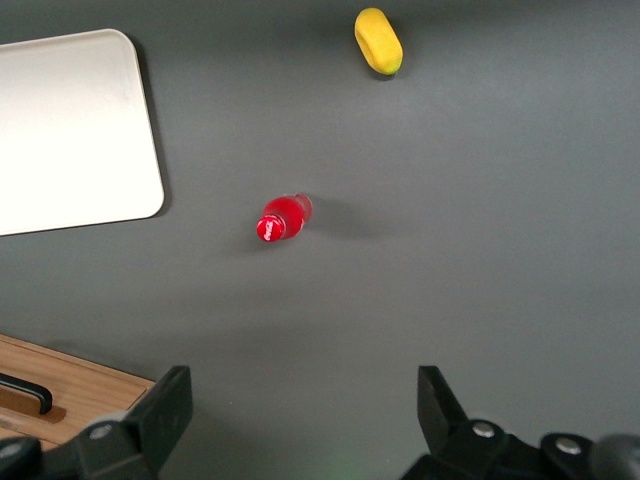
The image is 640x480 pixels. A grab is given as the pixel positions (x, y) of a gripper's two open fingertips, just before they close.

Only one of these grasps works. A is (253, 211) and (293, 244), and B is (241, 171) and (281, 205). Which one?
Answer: A

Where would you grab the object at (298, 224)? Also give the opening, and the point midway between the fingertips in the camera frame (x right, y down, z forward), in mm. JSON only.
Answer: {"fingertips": [[246, 212], [306, 228]], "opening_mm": 73, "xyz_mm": [-56, -23, 449]}

